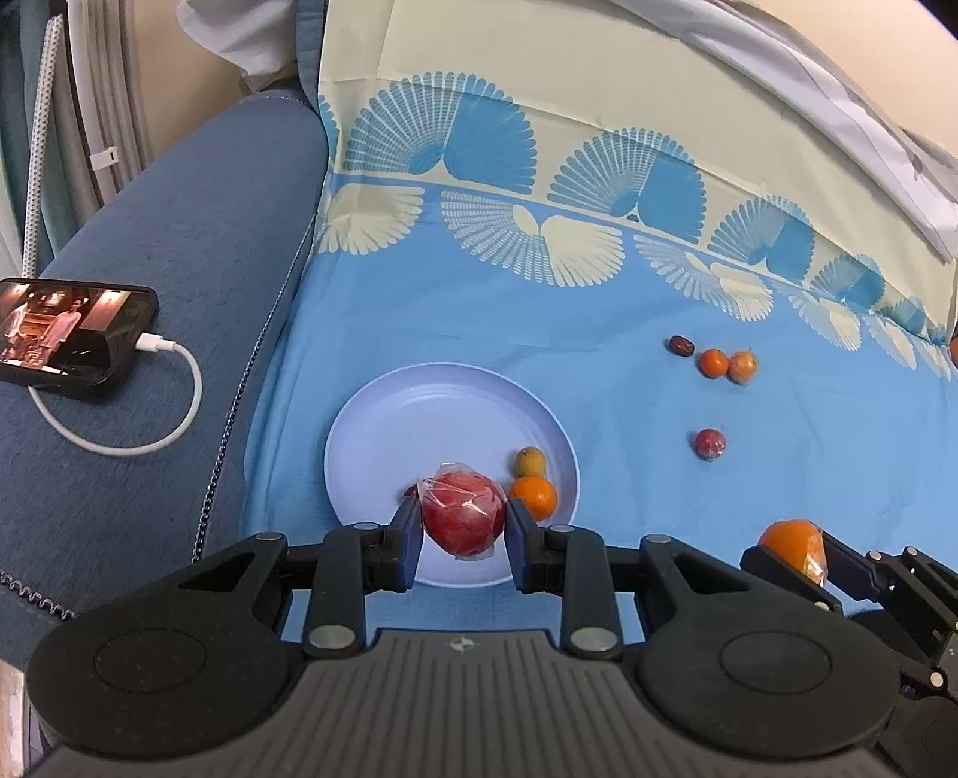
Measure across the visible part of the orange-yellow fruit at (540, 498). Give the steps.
Real size ≈ 3.9 cm
Edge pixels: (517, 478), (554, 511)
Apparent size = √((554 - 517)² + (511 - 478)²) = 50 px
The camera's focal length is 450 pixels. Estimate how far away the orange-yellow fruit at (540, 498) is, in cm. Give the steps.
Depth = focal length · real size / apparent size = 450 · 3.9 / 50 = 35.1 cm
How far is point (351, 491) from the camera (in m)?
0.322
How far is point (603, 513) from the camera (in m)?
0.357
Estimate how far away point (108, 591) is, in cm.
15.0
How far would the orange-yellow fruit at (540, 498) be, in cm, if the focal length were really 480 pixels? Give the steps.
Depth = focal length · real size / apparent size = 480 · 3.9 / 50 = 37.4 cm
